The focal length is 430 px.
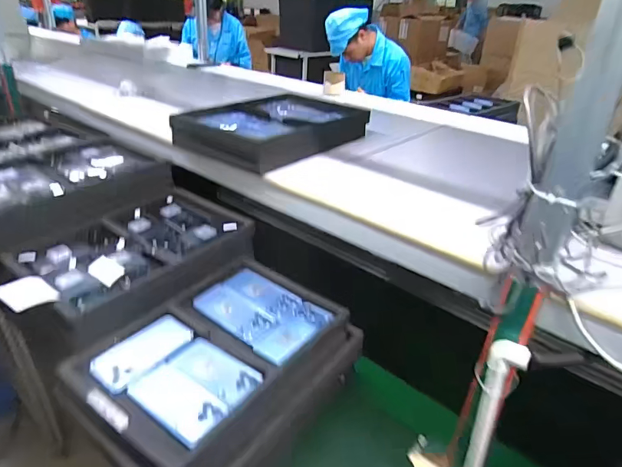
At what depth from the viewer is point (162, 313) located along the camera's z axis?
2.563ft

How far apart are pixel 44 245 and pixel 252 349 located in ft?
1.638

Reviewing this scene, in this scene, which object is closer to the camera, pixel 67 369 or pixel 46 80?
pixel 67 369

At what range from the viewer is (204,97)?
228.6 centimetres

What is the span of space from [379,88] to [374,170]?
3.974ft

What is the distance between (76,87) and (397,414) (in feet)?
5.809

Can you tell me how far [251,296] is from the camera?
87.5cm

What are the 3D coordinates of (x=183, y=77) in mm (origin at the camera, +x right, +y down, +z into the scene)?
(-659, -803, 2190)

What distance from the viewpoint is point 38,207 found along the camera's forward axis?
2.857ft

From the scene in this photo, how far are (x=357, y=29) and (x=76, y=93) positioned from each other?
1244mm

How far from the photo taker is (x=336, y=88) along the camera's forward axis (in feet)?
5.328

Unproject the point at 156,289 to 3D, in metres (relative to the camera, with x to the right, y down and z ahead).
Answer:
(-0.289, 0.104, 0.787)

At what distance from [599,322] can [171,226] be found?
822mm

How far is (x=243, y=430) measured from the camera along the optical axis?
0.610m

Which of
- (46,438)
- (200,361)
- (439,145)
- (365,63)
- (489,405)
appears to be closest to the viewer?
(489,405)

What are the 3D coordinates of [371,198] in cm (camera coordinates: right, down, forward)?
(13.9, -8.0, 98.7)

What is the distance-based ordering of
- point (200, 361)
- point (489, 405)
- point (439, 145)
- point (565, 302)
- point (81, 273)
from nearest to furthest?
point (565, 302)
point (489, 405)
point (200, 361)
point (81, 273)
point (439, 145)

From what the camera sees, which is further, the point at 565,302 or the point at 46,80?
the point at 46,80

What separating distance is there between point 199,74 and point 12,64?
81.9cm

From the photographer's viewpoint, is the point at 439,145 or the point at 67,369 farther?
the point at 439,145

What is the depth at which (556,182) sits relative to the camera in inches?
20.03

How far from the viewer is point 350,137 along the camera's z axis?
3.742ft

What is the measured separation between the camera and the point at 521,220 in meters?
0.556
